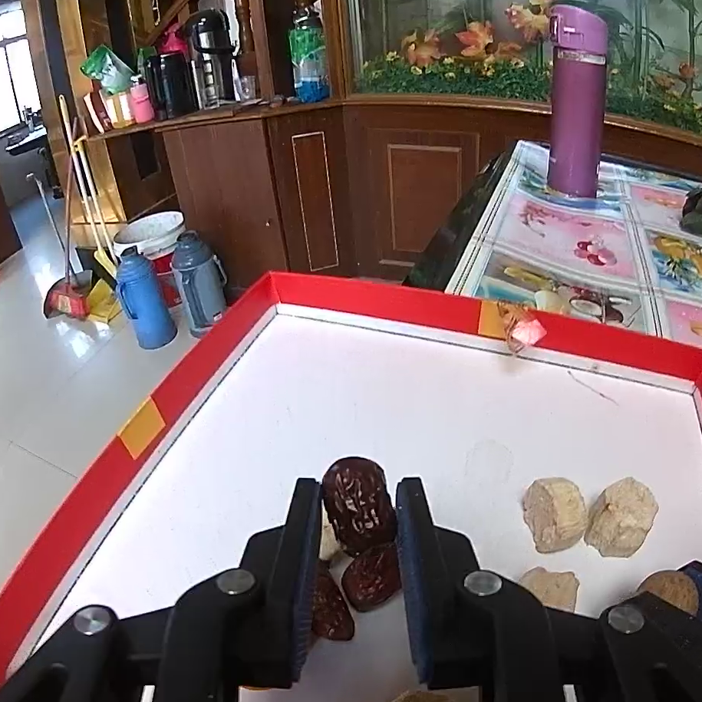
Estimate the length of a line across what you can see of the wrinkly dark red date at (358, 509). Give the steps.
Physical span ≈ 2.5 cm
Edge pixels: (345, 458), (369, 548)
Apparent span = √((369 - 345)² + (548 - 458)²) = 93 px
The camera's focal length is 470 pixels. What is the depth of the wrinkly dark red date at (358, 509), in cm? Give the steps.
Distance = focal length · physical span / apparent span = 470 · 2.5 / 93 = 12.6 cm
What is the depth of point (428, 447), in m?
0.20
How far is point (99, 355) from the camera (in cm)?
156.9
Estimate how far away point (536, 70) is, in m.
1.06
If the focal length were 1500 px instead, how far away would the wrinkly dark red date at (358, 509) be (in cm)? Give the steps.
Distance = focal length · physical span / apparent span = 1500 · 2.5 / 93 = 40.3 cm
